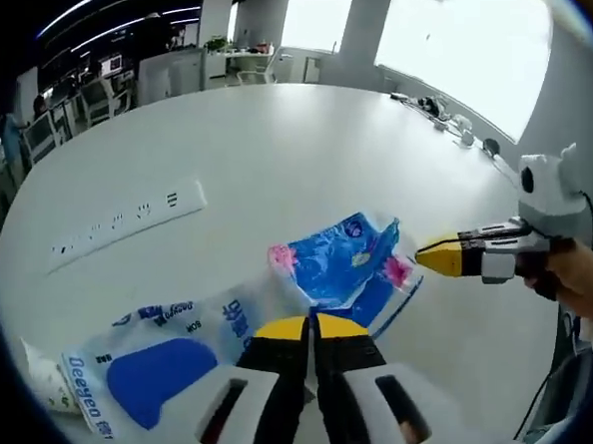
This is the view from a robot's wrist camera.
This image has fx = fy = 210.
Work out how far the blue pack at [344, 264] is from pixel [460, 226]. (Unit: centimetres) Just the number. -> 24.0
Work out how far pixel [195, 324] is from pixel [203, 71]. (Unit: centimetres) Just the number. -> 132.4
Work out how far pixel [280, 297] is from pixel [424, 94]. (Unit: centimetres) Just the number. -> 227.5
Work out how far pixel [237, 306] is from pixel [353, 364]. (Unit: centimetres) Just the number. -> 11.2
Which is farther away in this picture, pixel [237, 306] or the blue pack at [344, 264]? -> blue pack at [344, 264]
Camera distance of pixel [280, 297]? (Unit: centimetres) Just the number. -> 16.5
